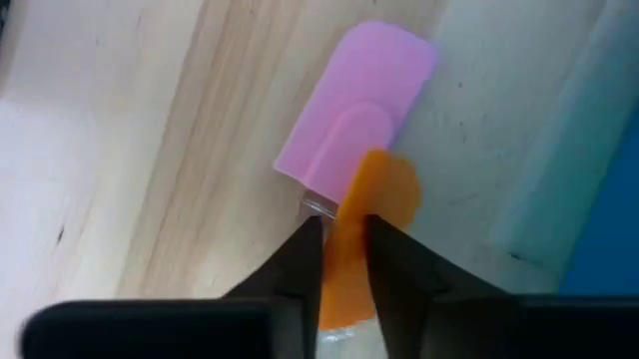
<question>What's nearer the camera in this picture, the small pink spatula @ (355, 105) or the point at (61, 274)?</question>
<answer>small pink spatula @ (355, 105)</answer>
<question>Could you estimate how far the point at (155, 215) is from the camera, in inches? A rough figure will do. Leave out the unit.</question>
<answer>4</answer>
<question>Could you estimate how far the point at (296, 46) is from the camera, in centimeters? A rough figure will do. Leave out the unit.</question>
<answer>10</answer>
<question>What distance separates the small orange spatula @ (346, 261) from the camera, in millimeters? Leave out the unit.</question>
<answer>98</answer>
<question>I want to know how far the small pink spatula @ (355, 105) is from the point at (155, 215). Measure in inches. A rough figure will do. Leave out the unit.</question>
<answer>3</answer>
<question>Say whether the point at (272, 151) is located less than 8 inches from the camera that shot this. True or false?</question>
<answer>True</answer>
